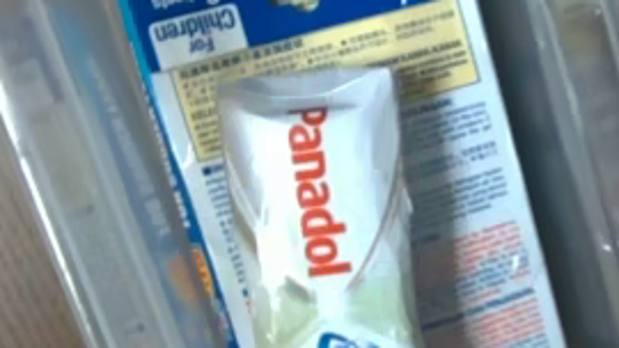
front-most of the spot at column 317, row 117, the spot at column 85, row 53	The spot at column 317, row 117.
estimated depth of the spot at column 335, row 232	19.8cm.
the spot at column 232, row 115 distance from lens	20.5cm.
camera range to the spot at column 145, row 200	26.2cm.
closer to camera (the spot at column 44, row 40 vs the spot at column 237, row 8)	The spot at column 237, row 8.
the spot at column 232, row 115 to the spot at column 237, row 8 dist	3.7cm.
